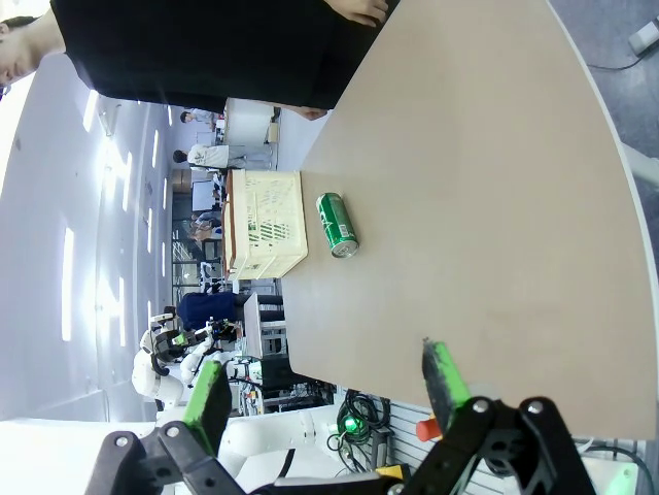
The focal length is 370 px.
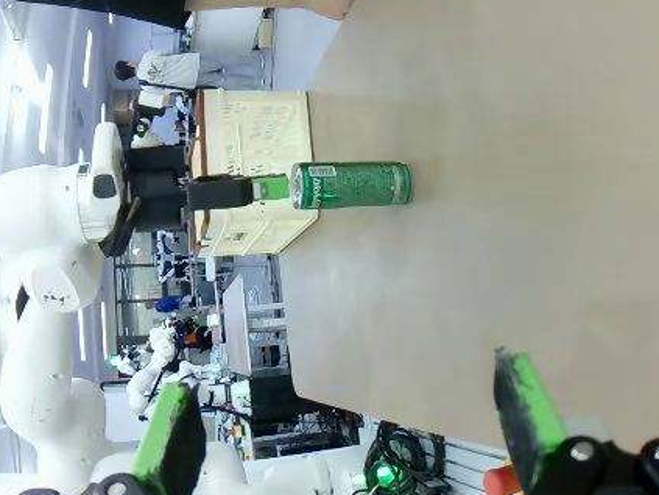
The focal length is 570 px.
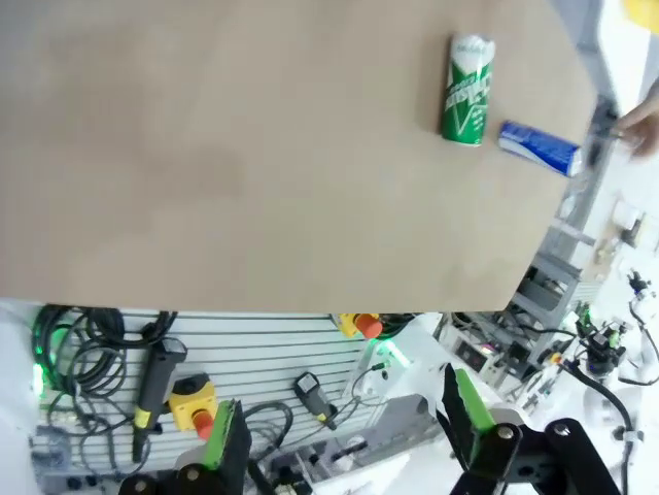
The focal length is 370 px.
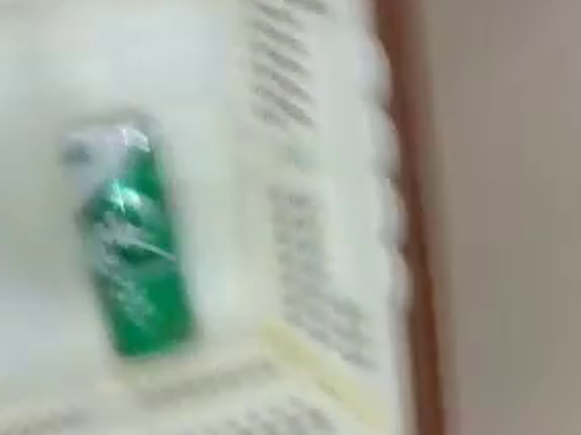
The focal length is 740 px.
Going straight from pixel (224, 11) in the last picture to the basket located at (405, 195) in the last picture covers 0.20 meters.
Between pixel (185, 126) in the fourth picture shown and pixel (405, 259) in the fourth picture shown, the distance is 0.21 meters.
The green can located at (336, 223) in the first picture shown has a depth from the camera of 0.67 meters.
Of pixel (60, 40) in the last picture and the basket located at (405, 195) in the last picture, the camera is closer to the basket located at (405, 195) in the last picture.
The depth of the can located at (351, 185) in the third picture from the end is 0.62 meters.
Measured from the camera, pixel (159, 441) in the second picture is 0.13 meters away.
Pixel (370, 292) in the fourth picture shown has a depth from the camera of 0.30 meters.
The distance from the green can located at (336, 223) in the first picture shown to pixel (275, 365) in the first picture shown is 2.70 meters.
